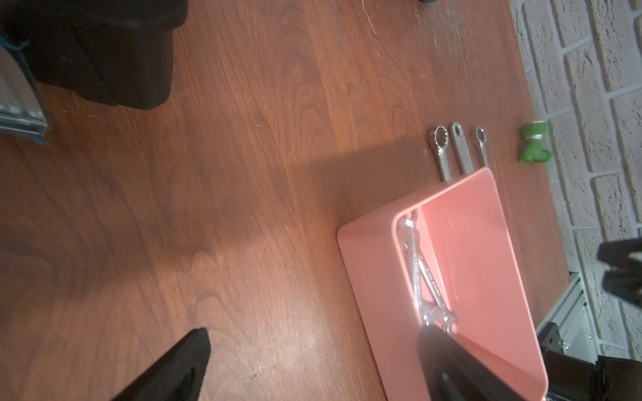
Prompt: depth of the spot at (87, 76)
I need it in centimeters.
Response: 11.6 centimeters

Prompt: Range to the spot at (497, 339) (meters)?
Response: 0.262 meters

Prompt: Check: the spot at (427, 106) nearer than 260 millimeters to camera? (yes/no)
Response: No

